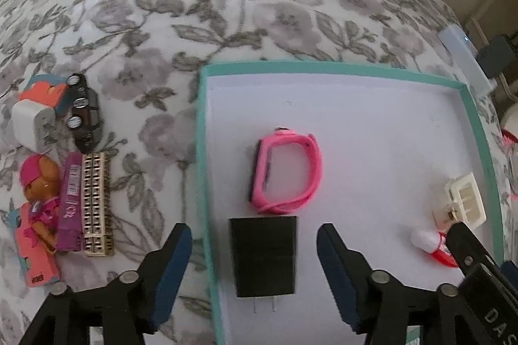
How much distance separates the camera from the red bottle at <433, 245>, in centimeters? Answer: 16.2cm
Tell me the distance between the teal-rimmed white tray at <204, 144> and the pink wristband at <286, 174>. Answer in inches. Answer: 2.5in
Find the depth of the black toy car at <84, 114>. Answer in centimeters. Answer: 16.4cm
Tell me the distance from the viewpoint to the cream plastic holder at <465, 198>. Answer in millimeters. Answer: 170mm
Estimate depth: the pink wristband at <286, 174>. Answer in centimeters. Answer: 18.7cm
